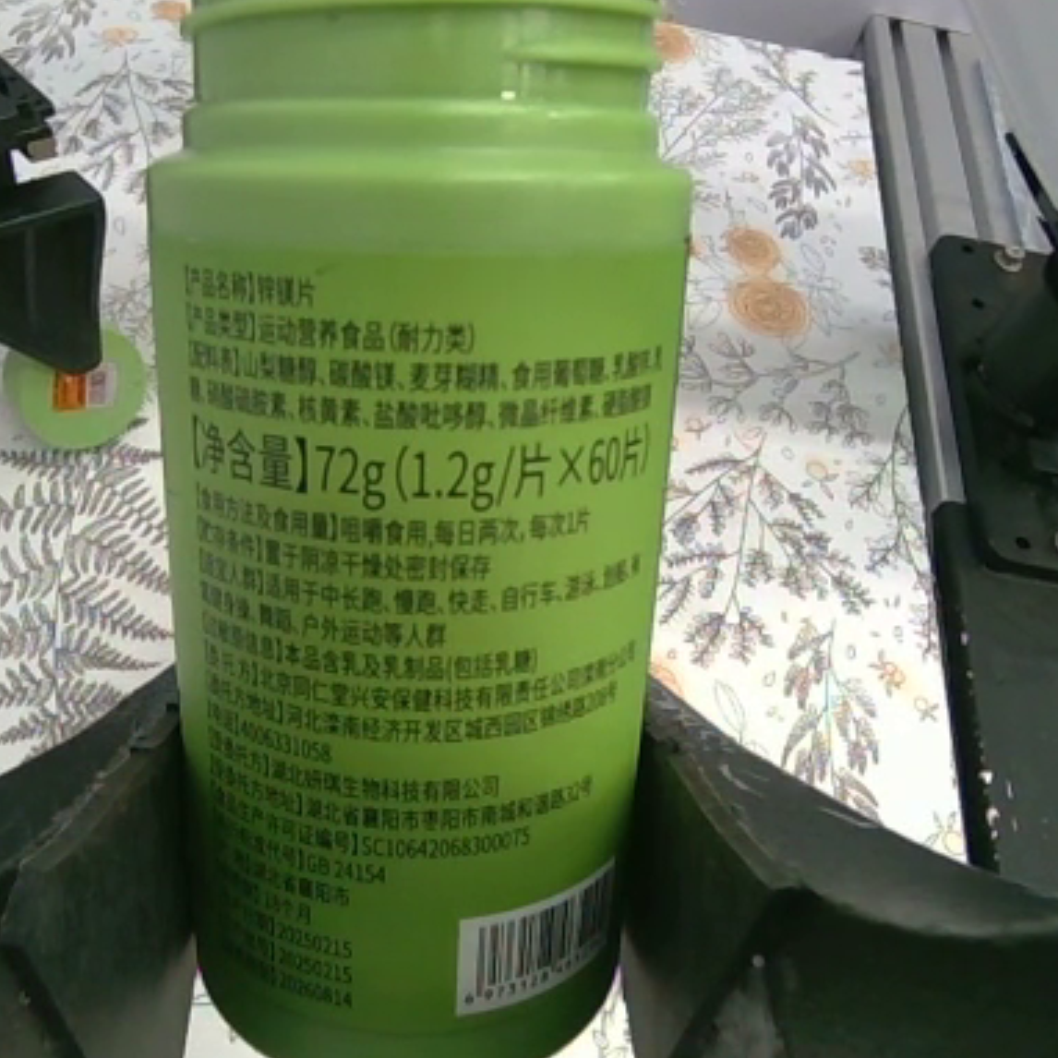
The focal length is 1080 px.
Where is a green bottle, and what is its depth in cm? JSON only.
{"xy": [422, 214], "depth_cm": 7.8}
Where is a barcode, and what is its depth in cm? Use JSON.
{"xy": [519, 951], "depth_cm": 10.3}
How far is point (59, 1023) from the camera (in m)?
0.080
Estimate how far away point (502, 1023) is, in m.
0.105
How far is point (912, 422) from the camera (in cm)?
48.4
